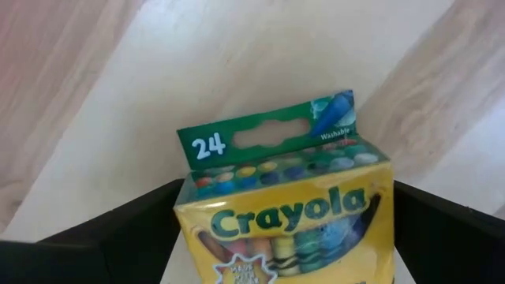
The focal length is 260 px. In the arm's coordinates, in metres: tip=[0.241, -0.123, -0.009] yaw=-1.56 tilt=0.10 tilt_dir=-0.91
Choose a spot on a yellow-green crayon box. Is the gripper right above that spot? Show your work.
Yellow-green crayon box: at (282, 208)
Spot straight below the gripper: (278, 189)
Offset right in the picture ≈ -0.003 m
Offset up in the picture ≈ 0.007 m (as if seen from straight overhead; perspective puts the point's pixel below the landing spot)
Picture right, in the arm's axes = (cos(yaw), sin(yaw)) = (cos(-1.56), sin(-1.56)) = (0.011, -1.000)
Picture up, in the arm's axes = (-sin(yaw), cos(yaw)) = (1.000, 0.011)
Move = offset right · picture right + offset up · picture up = -0.003 · (0.011, -1.000) + 0.007 · (1.000, 0.011) = (0.007, 0.003) m
Goal = tip + move = (0.241, -0.123) + (0.007, 0.003) = (0.248, -0.120) m
Distance to move = √(0.007² + 0.003²) = 0.008 m
Lined up (within 0.02 m)? 0.008 < 0.02, so yes
